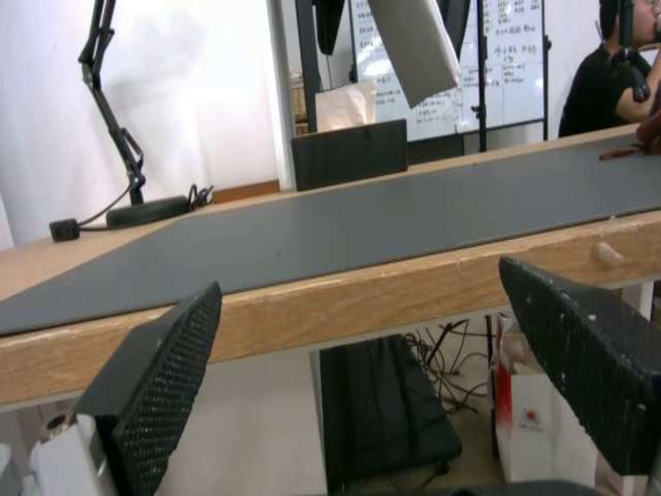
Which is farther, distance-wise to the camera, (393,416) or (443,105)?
(443,105)

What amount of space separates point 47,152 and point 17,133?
0.064 metres

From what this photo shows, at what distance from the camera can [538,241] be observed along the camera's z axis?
127 mm

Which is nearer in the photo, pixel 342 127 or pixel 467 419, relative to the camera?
pixel 342 127

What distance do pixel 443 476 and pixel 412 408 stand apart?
17.3 cm

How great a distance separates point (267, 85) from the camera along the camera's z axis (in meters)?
0.730

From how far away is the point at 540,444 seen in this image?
92.1 cm

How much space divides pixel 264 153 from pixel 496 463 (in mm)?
938

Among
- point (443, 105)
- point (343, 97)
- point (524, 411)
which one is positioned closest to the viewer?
point (343, 97)

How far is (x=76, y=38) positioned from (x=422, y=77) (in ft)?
2.982

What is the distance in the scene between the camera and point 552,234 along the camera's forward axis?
5.28 inches

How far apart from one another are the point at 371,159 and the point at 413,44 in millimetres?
530

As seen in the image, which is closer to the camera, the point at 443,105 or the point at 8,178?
the point at 8,178

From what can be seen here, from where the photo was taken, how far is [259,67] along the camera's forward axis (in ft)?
2.410

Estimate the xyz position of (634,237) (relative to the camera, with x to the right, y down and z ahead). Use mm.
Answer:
(155, -4, 171)

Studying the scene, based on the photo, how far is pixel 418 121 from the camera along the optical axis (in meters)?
2.352

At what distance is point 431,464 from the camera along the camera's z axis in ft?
3.272

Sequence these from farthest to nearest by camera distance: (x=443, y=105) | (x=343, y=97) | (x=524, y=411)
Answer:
1. (x=443, y=105)
2. (x=524, y=411)
3. (x=343, y=97)

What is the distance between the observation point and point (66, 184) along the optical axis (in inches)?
29.62

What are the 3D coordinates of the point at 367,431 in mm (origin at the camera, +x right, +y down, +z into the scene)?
(116, 438, 1072)

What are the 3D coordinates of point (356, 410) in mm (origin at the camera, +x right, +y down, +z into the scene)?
(86, 415, 1145)

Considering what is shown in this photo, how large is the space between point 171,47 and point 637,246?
0.813m

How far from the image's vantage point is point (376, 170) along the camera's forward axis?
65.2cm
